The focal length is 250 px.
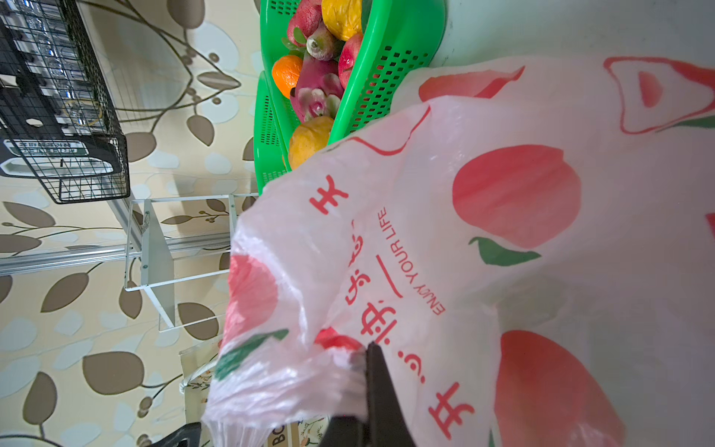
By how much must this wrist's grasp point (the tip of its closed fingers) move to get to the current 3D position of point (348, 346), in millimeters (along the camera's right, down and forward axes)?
(-6, -5, -1)

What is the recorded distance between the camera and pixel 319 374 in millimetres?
83

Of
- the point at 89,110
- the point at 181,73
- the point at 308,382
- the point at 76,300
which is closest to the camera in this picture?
the point at 308,382

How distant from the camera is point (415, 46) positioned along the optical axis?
0.696 ft

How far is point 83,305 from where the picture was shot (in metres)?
0.716

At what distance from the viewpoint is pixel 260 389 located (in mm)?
83

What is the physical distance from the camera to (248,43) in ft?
1.560

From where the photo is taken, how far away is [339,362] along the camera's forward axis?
0.085 m

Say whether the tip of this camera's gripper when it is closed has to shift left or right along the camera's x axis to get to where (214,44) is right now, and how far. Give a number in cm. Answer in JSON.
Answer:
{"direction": "left", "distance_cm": 27.9}

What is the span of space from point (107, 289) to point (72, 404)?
0.271m

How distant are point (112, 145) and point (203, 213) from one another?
0.454m

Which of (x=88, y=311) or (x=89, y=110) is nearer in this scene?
(x=89, y=110)

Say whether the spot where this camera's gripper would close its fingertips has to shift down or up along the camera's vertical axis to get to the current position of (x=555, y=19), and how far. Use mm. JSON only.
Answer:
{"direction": "up", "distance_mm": 169}

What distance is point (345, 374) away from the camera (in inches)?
3.03

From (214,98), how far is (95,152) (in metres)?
0.229

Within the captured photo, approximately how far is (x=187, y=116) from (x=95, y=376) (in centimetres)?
68.6

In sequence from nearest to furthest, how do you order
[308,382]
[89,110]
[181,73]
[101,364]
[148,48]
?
1. [308,382]
2. [89,110]
3. [148,48]
4. [181,73]
5. [101,364]

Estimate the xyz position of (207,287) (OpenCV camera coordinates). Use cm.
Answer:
(-54.6, 22.4, 85.9)

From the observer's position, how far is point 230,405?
0.273 ft

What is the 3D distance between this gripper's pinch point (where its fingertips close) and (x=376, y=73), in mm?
199

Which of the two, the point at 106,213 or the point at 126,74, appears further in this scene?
the point at 106,213

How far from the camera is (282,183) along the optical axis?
119 mm

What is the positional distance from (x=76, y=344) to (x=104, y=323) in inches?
2.44

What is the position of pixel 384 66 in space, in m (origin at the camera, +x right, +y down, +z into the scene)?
(0.014, -0.117, 0.207)

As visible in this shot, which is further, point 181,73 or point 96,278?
point 96,278

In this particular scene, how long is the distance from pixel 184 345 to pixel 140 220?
37.4cm

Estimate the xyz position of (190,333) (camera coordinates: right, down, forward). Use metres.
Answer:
(-0.549, 0.339, 0.776)
